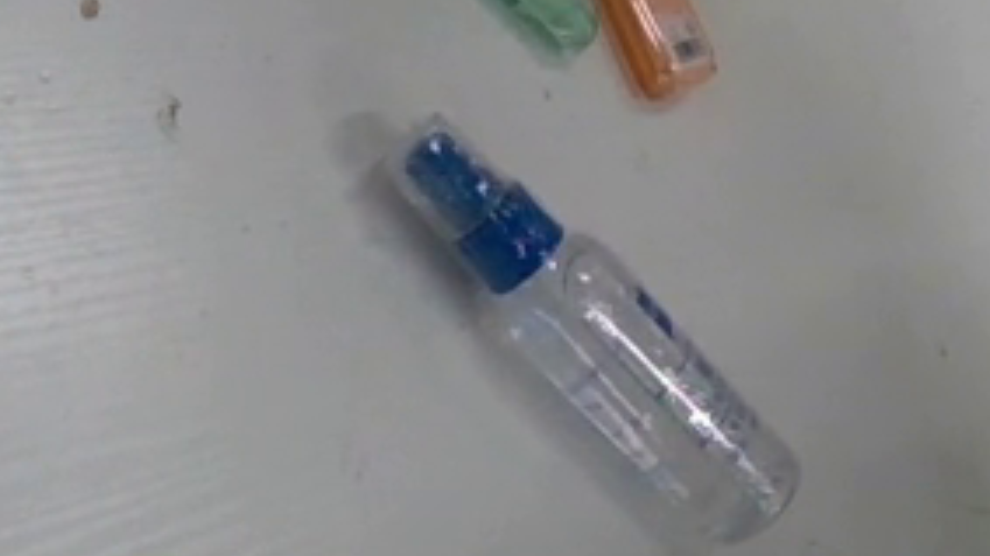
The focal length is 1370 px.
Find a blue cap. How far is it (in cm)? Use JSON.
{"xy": [498, 225], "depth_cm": 32.1}
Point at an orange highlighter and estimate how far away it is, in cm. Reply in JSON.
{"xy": [652, 22], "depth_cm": 37.8}
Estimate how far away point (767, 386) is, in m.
0.398
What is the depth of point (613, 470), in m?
0.358
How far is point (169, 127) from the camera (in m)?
0.299
